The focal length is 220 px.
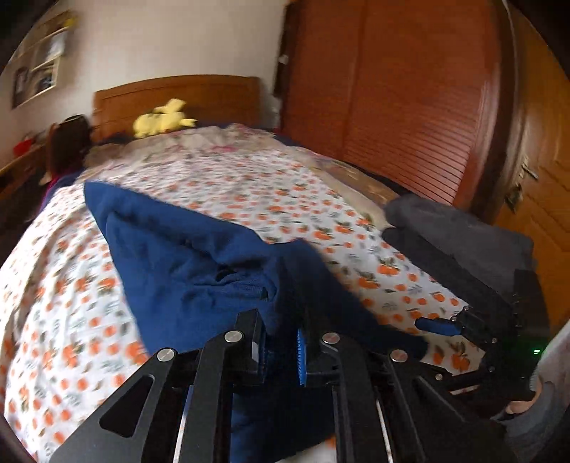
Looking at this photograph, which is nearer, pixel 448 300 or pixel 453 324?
pixel 453 324

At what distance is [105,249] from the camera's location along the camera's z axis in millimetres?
394

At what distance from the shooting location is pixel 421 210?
1.351 ft

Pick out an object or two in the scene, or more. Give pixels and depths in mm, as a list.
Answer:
- bed [249,185]: 733 mm

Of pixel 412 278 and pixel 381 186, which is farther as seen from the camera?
pixel 381 186

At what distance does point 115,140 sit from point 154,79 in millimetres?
598

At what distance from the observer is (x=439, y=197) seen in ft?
2.170

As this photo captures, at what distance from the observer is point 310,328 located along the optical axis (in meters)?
0.087

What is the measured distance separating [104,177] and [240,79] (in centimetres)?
143.5

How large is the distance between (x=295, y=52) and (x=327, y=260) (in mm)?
1663

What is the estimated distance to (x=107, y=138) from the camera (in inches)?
44.30

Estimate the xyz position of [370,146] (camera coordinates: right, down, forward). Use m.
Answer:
(0.412, -0.439, 0.911)

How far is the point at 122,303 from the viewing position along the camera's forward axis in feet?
0.964

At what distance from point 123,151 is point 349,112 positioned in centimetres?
142.3

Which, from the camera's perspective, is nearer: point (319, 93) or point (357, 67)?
point (357, 67)

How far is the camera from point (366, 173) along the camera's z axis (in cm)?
82.7

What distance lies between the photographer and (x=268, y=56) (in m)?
1.526

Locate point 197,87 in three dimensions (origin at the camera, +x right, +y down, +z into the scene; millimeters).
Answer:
(-714, -1263, 1394)
